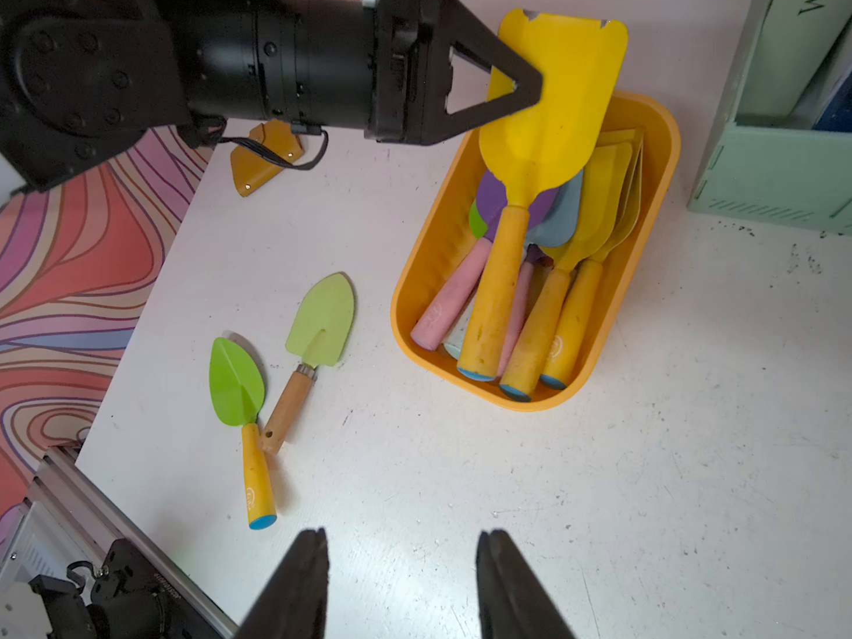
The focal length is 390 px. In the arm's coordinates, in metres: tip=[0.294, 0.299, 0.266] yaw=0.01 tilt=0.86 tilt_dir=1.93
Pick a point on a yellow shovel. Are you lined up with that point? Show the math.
Yellow shovel: at (604, 172)
Spot straight below the gripper: (524, 498)
Offset right in the image ≈ 0.087 m
Offset up in the image ≈ 0.238 m
Image right, in the arm's axes = (cos(yaw), sin(yaw)) = (cos(0.01), sin(0.01)) = (1.000, 0.010)
Image up, in the arm's axes = (-sin(yaw), cos(yaw)) = (-0.010, 1.000)
Move = offset right × image right + offset up × image up = 0.087 × (1.000, 0.010) + 0.238 × (-0.010, 1.000) = (0.085, 0.239) m
Target = tip + move = (0.294, 0.299) + (0.085, 0.239) = (0.379, 0.538) m
Distance to move = √(0.085² + 0.239²) = 0.254 m
Lined up (within 0.02 m)? 0.254 ≥ 0.02, so no
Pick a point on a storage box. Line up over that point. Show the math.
Storage box: at (446, 240)
Spot straight below the gripper: (524, 498)
Offset right in the image ≈ -0.051 m
Offset up in the image ≈ 0.212 m
Image right, in the arm's axes = (cos(yaw), sin(yaw)) = (cos(0.01), sin(0.01)) = (1.000, 0.010)
Image up, in the arm's axes = (-sin(yaw), cos(yaw)) = (-0.010, 1.000)
Move = offset right × image right + offset up × image up = -0.051 × (1.000, 0.010) + 0.212 × (-0.010, 1.000) = (-0.053, 0.211) m
Target = tip + move = (0.294, 0.299) + (-0.053, 0.211) = (0.241, 0.510) m
Distance to move = √((-0.053)² + 0.211²) = 0.218 m
Lined up already (within 0.02 m)? 0.218 ≥ 0.02, so no
